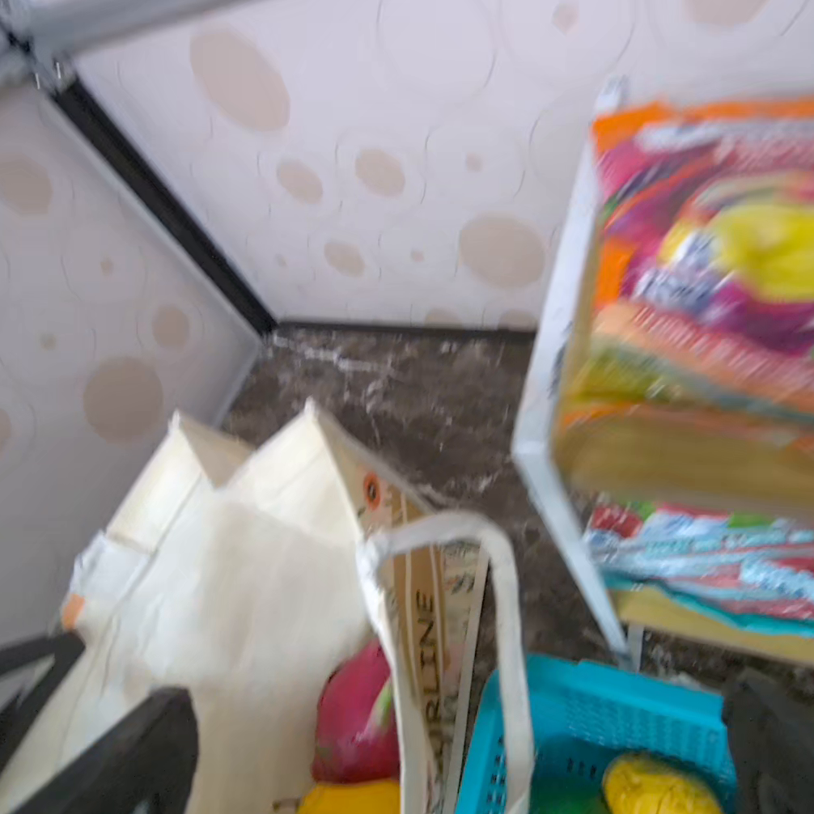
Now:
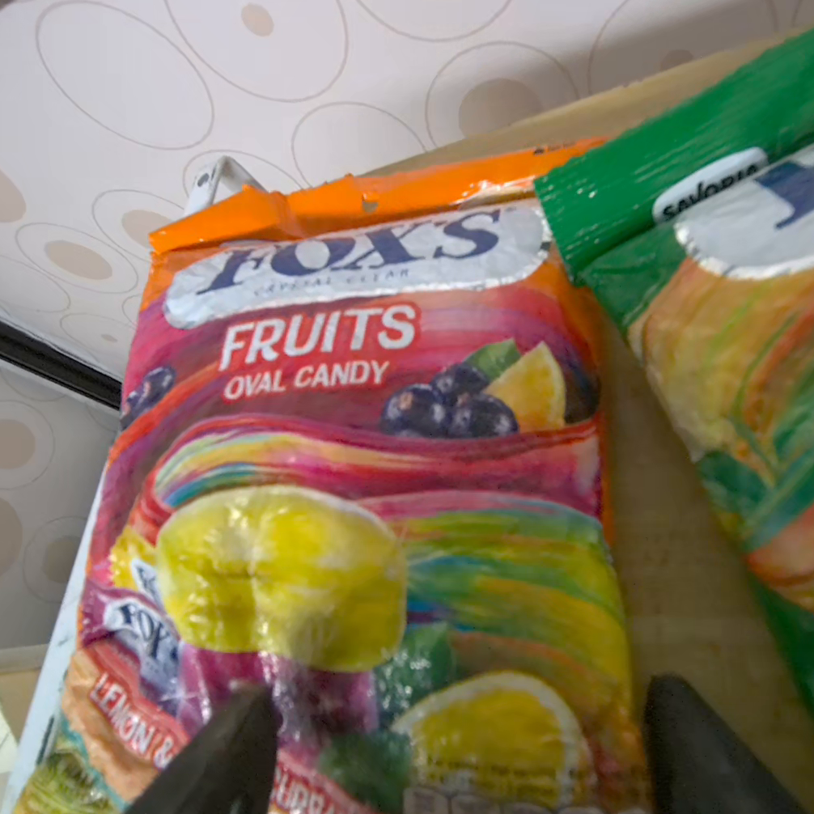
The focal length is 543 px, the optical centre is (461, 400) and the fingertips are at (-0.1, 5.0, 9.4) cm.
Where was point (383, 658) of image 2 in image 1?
out of view
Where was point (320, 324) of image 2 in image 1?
[789, 145]
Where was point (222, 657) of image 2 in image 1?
[753, 288]
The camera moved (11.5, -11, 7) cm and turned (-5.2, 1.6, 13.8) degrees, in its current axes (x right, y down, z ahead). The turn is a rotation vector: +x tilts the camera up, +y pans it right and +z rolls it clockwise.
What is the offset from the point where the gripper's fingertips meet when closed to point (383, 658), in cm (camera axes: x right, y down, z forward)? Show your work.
Same point in image 1: out of view, so can't triangulate
Depth by eye: about 8.9 cm
Right of the camera: about -1.3 cm
Down from the camera: about 4.0 cm
Offset = (right, down, depth) - fingertips = (-1.3, 4.0, 8.9) - (-0.1, 5.0, 9.4) = (-1.2, -1.0, -0.5) cm
If I closed now, would that point be between the fingertips? maybe
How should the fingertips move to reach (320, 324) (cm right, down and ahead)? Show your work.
Same point in image 1: (789, 145)
Lens distortion: small
With the camera's turn undone = (789, 145) rotated by (5.2, -1.6, -13.8) degrees = (707, 13)
Shift in x = 707 - 320 = 387 px
Pixels from centre = 707 - 461 = 246 px
Depth = (focal length * move right - pixels from centre * move ahead) / shift = (543 * 11.5 - 246 * 7) / 387 = (6244.5 - 1722) / 387 = 4522.5 / 387 = 11.7 cm
Right of the camera = (x - centre x) * depth / focal length = (320 - 461) * 11.7 / 543 = -3.0 cm
Down from the camera = (y - centre y) * depth / focal length = (324 - 400) * 11.7 / 543 = -1.6 cm
Offset = (right, down, depth) - fingertips = (-3.0, -1.6, 11.7) - (-0.1, 5.0, 9.4) = (-2.9, -6.6, 2.3) cm
If I closed now, would that point be between the fingertips? no
